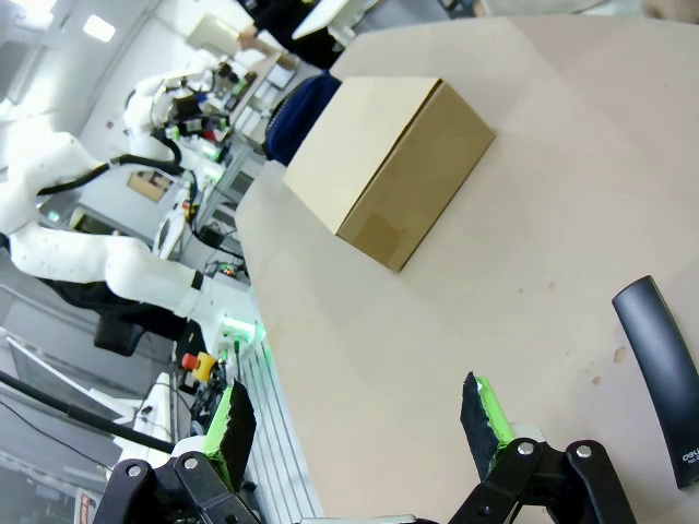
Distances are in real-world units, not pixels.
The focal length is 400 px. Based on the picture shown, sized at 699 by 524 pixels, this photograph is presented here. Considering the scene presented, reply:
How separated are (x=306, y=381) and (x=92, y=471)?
265.8cm

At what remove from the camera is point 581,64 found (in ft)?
1.055

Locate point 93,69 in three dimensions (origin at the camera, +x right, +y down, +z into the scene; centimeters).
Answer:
(-314.0, -247.9, 369.0)

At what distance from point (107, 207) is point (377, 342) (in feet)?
19.850

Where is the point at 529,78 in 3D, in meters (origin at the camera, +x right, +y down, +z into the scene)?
(0.201, -0.217, 0.378)

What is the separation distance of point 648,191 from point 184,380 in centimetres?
117.7

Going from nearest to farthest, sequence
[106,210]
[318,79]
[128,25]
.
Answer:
1. [318,79]
2. [128,25]
3. [106,210]

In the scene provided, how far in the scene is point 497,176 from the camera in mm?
363

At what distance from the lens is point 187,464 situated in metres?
0.095

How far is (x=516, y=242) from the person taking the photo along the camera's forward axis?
316 millimetres

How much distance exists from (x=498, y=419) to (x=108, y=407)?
3.094ft

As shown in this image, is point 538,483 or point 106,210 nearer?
point 538,483

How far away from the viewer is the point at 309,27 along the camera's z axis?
62.10 inches

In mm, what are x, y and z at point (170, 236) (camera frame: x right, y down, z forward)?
(-1130, -223, 2334)

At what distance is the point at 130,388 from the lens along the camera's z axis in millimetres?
3367

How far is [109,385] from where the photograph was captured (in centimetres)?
316.9

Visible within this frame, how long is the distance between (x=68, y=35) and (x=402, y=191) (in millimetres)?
3874

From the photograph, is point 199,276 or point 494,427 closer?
point 494,427

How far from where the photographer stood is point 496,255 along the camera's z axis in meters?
0.327

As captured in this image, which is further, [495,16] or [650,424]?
[495,16]

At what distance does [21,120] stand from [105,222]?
284.9cm

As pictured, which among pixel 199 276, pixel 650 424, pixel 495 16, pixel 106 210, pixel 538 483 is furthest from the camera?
pixel 106 210

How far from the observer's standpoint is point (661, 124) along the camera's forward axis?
0.759 ft
